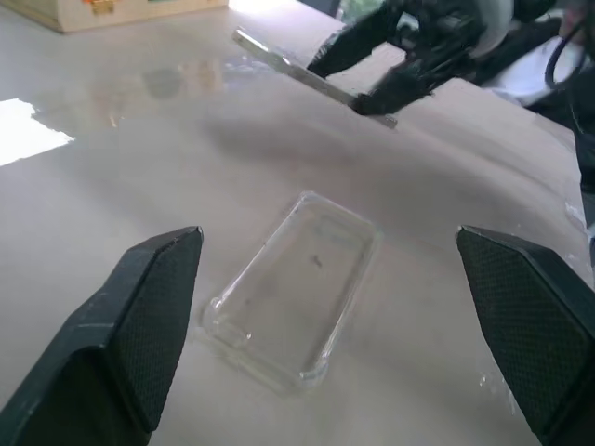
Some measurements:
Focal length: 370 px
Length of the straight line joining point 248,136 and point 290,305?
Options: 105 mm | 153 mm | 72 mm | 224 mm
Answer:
153 mm
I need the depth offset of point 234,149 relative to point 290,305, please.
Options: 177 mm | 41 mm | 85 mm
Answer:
85 mm
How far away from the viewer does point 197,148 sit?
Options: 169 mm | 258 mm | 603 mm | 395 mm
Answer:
258 mm
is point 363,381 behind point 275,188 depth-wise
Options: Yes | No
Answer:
No
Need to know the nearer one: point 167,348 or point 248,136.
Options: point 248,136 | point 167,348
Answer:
point 167,348
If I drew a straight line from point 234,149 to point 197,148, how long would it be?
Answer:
27 mm
